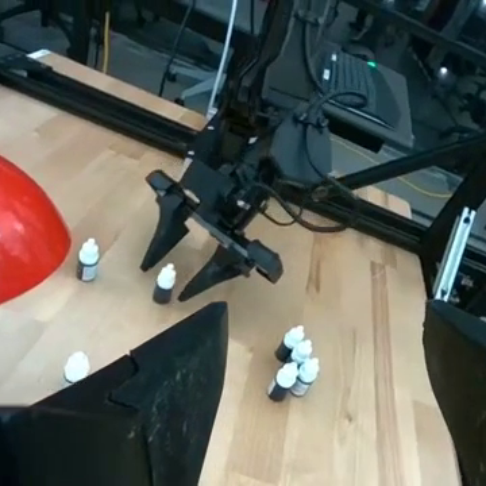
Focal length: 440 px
Input: is the white-capped bottle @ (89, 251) right of the gripper?
Options: Yes | No
Output: No
Input: With a forward move of 120 mm, do the fingertips end up short of where they'd be level with the white-capped bottle?
Options: No | Yes
Output: Yes
